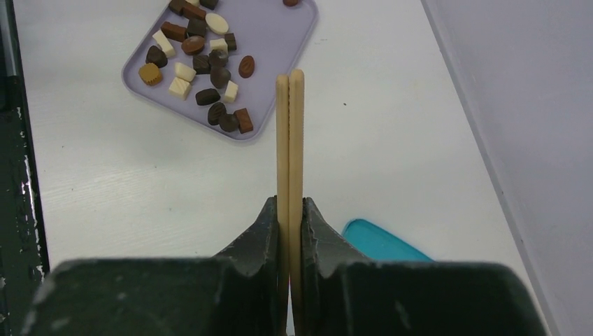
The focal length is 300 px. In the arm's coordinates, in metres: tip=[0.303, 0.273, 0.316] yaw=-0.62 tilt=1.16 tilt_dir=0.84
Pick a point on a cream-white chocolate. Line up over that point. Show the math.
Cream-white chocolate: pixel (184, 71)
Where the gripper would land: (243, 233)
Error right in the image ≈ -0.098 m
Error up in the image ≈ 0.230 m
Image right, in the arm's axes = (cos(yaw), sin(yaw)) = (cos(-0.62), sin(-0.62)) = (0.814, -0.581)
Image up, in the arm's axes = (-sin(yaw), cos(yaw)) = (0.581, 0.814)
Move = error right · image right + error up · image up = -0.098 · (0.814, -0.581) + 0.230 · (0.581, 0.814) = (0.054, 0.244) m
New position = tip + move = (0.303, 0.273) + (0.054, 0.244) = (0.357, 0.517) m
Distance to move = √(0.054² + 0.244²) = 0.250 m
Already lined up (within 0.02 m)? 0.250 ≥ 0.02, so no
